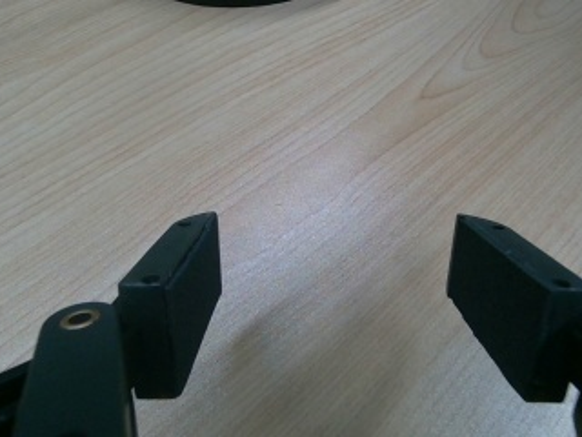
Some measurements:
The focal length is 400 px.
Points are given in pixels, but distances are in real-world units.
### Find the distance between the spot at pixel 461,201 and the spot at pixel 222,108. Roughly is fine. Write numbers in words.
ten centimetres

### In terms of distance to the camera, which is greater: the spot at pixel 66,319 or the spot at pixel 368,121?
the spot at pixel 368,121

### How far do you reckon the spot at pixel 579,193 is from the spot at pixel 371,73? Roughly is fine. Write numbers in words.
ten centimetres

### Between the spot at pixel 66,319 and the spot at pixel 315,379, what's the distance? Roughly is fine. Write numbers in words.
seven centimetres

### camera distance: the spot at pixel 579,193 less than the spot at pixel 371,73? Reply YES or NO.
YES

